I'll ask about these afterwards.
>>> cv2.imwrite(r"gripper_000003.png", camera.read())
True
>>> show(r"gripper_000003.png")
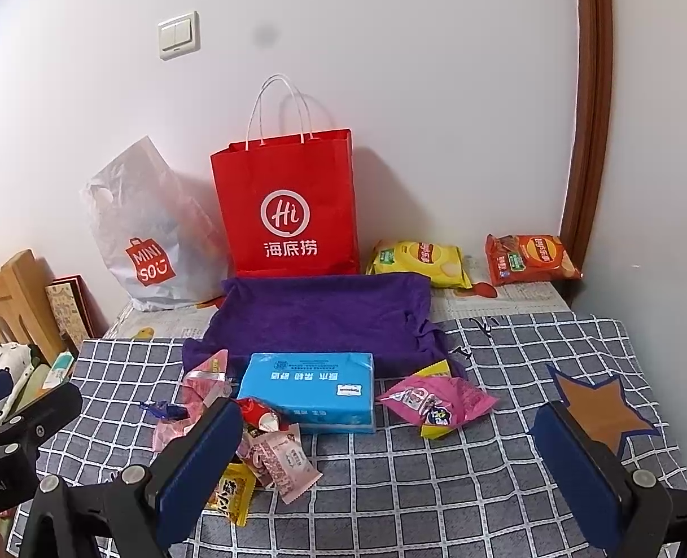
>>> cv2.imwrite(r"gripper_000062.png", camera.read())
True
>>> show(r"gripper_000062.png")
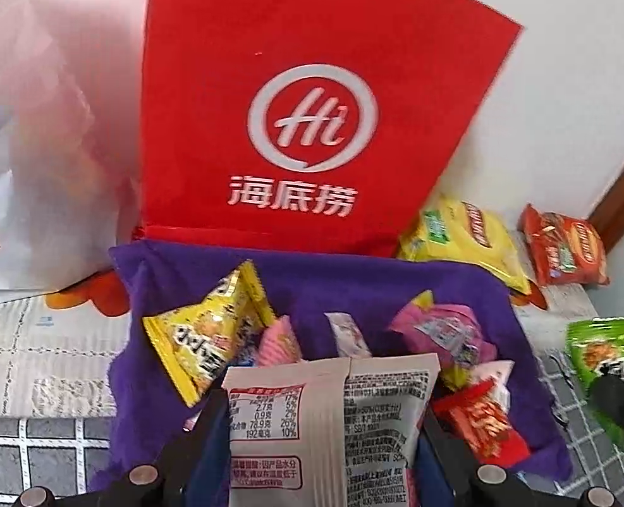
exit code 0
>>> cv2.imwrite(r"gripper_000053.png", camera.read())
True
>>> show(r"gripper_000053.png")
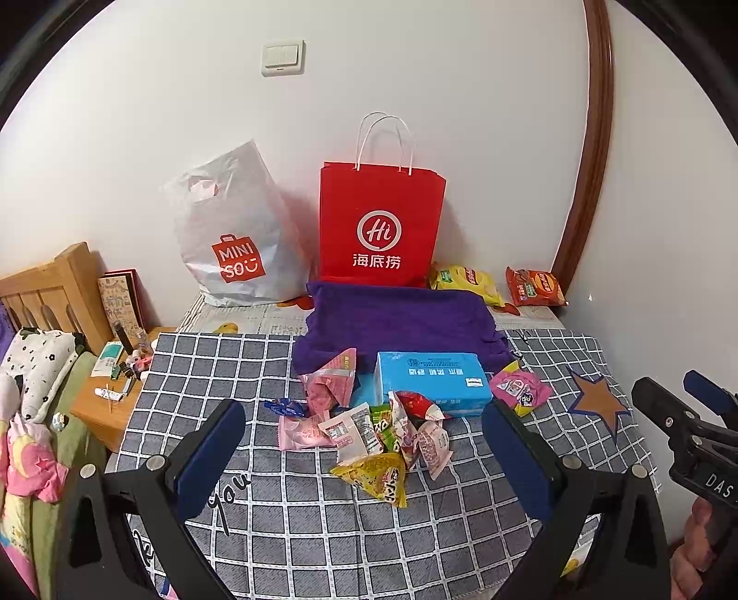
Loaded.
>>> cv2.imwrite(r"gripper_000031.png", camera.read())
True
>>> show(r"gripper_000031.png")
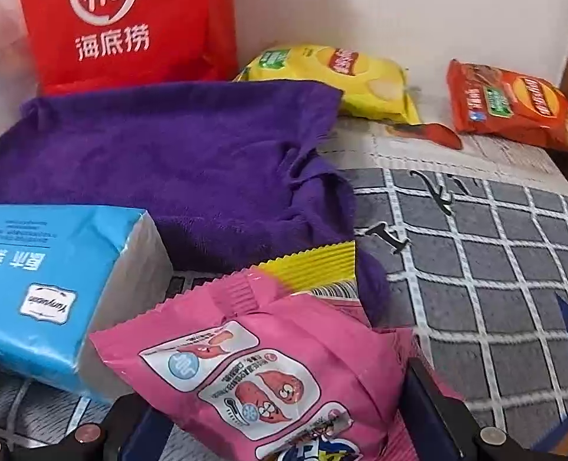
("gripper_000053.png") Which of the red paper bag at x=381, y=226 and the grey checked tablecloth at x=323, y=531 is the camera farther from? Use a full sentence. Of the red paper bag at x=381, y=226 and the grey checked tablecloth at x=323, y=531, the more distant from the viewpoint is the red paper bag.
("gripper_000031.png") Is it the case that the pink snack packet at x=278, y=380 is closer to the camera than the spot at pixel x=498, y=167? yep
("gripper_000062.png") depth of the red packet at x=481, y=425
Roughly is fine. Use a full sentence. The red packet at x=481, y=425 appears at a camera distance of 24 cm.
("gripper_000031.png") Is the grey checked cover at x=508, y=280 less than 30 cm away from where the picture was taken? yep
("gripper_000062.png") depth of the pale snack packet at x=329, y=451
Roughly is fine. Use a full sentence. Looking through the camera, the pale snack packet at x=329, y=451 is about 9 cm away.
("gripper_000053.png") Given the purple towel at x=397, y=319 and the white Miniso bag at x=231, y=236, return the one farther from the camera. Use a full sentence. When the purple towel at x=397, y=319 and the white Miniso bag at x=231, y=236 are compared by camera distance, the farther is the purple towel.
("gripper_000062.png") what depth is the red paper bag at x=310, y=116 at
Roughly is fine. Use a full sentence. The red paper bag at x=310, y=116 appears at a camera distance of 25 cm.
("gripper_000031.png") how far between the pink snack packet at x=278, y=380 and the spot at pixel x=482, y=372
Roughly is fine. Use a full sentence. The vector from the pink snack packet at x=278, y=380 to the spot at pixel x=482, y=372 has a length of 13 cm.
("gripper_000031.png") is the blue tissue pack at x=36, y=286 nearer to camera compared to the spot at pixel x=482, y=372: yep
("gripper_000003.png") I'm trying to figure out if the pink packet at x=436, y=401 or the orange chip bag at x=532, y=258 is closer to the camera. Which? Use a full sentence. Out of the pink packet at x=436, y=401 and the orange chip bag at x=532, y=258, closest to the camera is the pink packet.
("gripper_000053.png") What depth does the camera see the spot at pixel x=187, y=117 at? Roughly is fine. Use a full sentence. The z-distance from the camera to the spot at pixel x=187, y=117 is 41 cm.
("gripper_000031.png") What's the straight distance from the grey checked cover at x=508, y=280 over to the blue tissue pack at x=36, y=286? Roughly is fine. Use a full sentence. The segment joining the grey checked cover at x=508, y=280 and the blue tissue pack at x=36, y=286 has a length of 26 cm.
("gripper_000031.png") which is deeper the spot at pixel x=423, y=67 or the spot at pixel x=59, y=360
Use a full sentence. Between the spot at pixel x=423, y=67 and the spot at pixel x=59, y=360, the object deeper in the scene is the spot at pixel x=423, y=67.
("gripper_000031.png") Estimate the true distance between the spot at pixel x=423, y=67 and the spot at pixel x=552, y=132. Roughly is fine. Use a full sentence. distance from the spot at pixel x=423, y=67 to the spot at pixel x=552, y=132 is roughly 18 cm
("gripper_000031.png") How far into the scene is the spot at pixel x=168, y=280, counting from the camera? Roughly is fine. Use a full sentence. From where the picture was taken, the spot at pixel x=168, y=280 is about 20 cm away.
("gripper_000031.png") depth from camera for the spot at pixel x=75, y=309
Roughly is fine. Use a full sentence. The camera sees the spot at pixel x=75, y=309 at a depth of 12 cm.
